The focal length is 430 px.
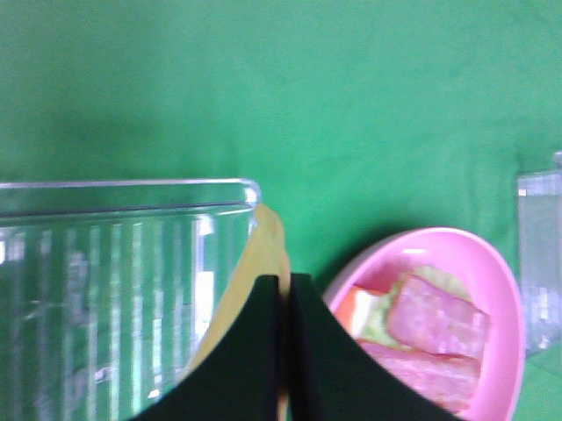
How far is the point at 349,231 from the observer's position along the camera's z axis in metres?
0.305

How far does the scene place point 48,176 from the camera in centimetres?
21.6

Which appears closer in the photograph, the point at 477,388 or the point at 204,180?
the point at 204,180

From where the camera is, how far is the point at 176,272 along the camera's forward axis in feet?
0.804

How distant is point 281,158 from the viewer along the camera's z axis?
27.9 centimetres

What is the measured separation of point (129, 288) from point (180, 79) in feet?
0.392

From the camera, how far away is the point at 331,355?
78mm

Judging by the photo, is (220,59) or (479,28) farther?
(479,28)

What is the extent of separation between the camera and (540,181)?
40.9 cm

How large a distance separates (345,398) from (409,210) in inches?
11.17

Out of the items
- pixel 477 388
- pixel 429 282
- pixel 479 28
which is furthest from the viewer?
pixel 479 28

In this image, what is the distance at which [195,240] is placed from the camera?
0.251 m

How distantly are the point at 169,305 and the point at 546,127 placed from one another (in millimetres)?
383

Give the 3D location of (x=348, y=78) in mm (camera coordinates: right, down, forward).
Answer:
(48, -79, 304)

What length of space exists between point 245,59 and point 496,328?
0.957 feet

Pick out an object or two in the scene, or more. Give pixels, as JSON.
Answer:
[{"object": "cheese", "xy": [259, 254]}]

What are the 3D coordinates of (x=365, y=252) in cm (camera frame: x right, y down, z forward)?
(5.7, 4.0, 28.6)

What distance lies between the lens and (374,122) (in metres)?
0.316
